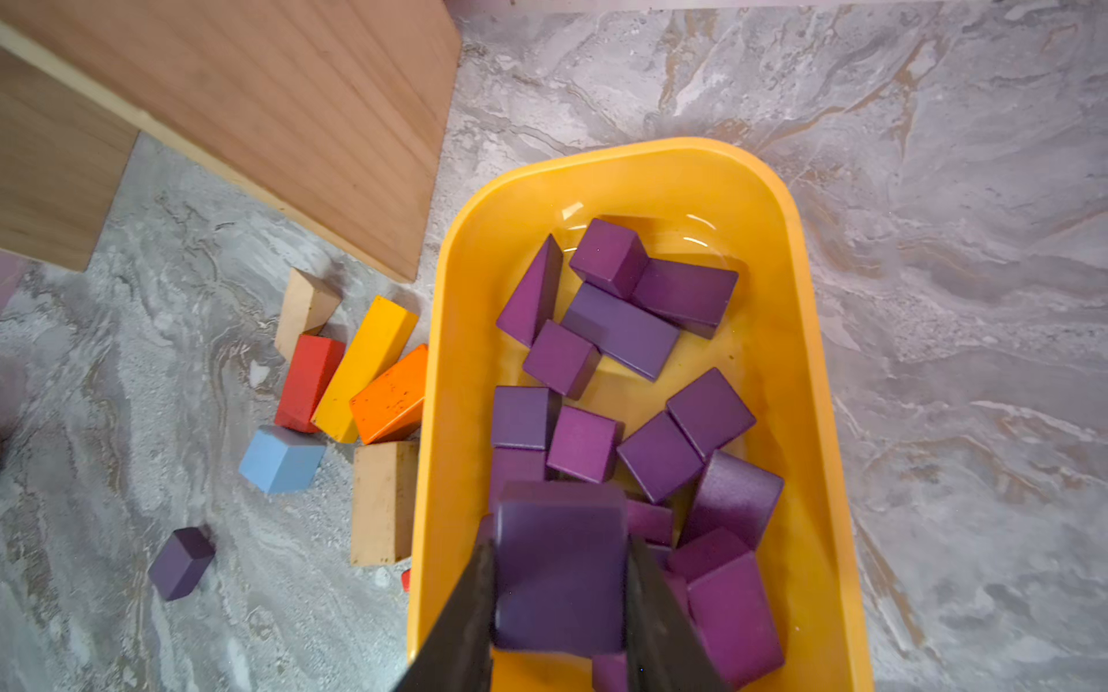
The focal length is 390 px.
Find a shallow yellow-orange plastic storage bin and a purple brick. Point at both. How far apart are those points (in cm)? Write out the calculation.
Shallow yellow-orange plastic storage bin: at (706, 203), depth ≈ 19.8 cm
Purple brick: at (632, 337), depth ≈ 21.0 cm
Offset across the image ≈ 7.2 cm
Depth offset = 21.0 - 19.8 = 1.2 cm
Straight-line distance = √(offset across the image² + depth offset²) = √(7.2² + 1.2²) = 7.3 cm
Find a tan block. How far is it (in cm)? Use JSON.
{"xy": [386, 462], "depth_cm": 22.0}
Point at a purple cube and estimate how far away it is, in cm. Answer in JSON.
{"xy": [560, 522], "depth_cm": 8.6}
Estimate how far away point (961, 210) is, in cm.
19.9
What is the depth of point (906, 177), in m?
0.209
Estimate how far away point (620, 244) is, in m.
0.205
